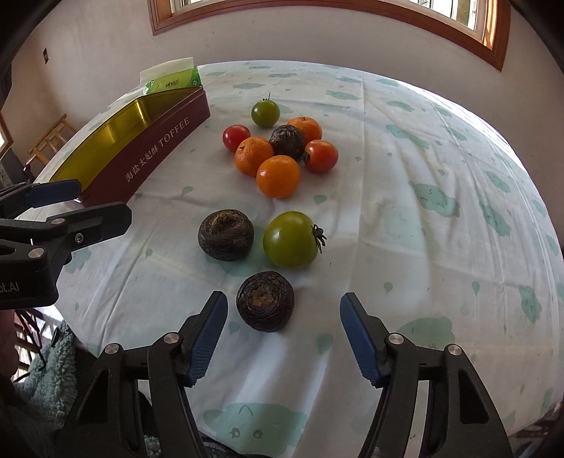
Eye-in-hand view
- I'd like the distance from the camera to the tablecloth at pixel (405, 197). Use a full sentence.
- The tablecloth at pixel (405, 197) has a depth from the camera of 18.5 cm.
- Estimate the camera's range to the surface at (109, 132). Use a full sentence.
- The picture puts the surface at (109, 132) at a depth of 25.7 cm.
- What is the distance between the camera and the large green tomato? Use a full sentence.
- Looking through the camera, the large green tomato is about 12.8 cm away.
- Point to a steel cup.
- I can't tell, because I don't see any steel cup.
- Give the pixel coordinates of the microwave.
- This photo doesn't show any microwave.
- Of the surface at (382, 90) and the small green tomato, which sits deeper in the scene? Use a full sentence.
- Checking the surface at (382, 90) against the small green tomato, the farther from the camera turns out to be the surface at (382, 90).
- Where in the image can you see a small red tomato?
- (235, 137)
